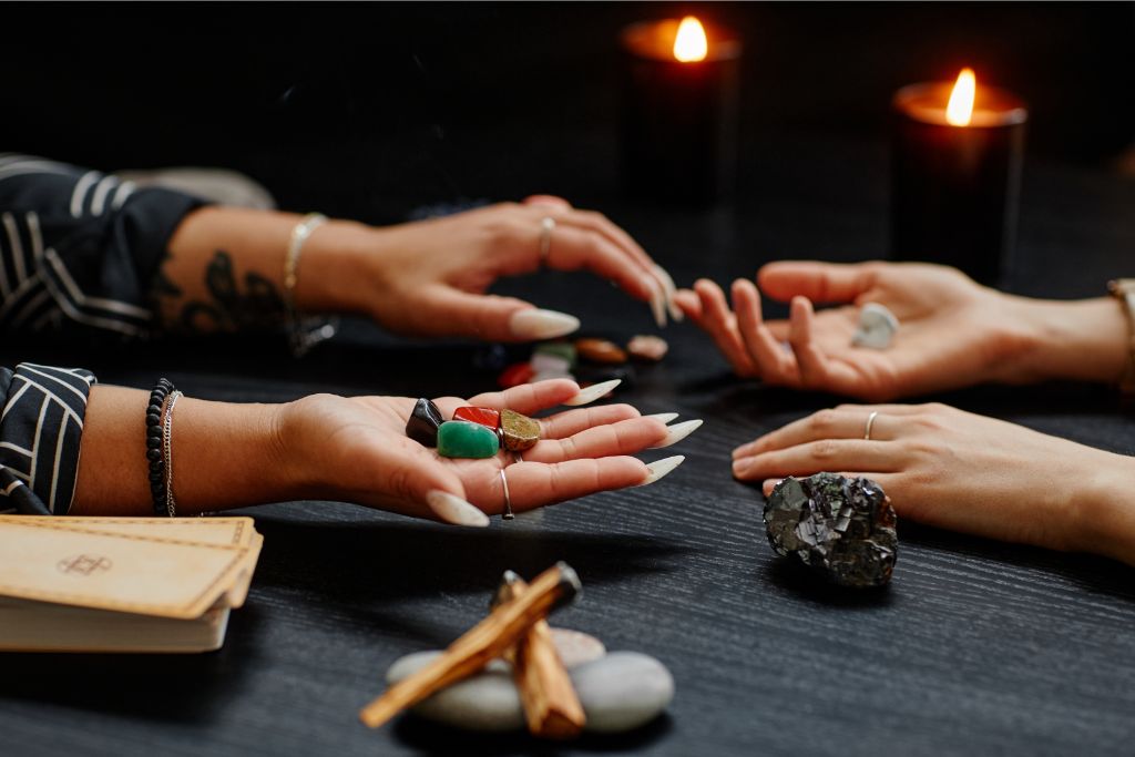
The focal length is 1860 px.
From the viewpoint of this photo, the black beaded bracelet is 78.6 cm away.
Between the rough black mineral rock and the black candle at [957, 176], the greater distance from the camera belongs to the black candle.
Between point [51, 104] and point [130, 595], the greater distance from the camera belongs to point [51, 104].
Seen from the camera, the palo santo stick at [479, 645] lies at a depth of 66.3 cm.
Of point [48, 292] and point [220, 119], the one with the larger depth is point [220, 119].
